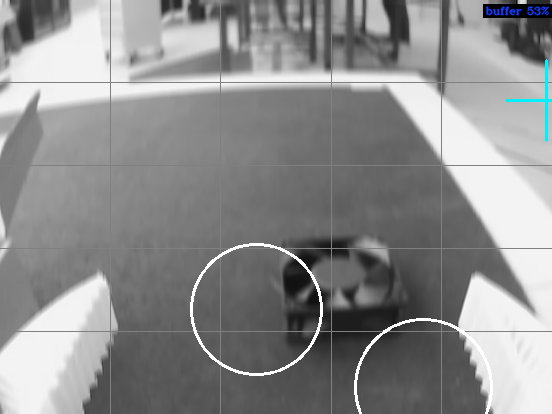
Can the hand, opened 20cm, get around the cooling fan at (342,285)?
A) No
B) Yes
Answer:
B
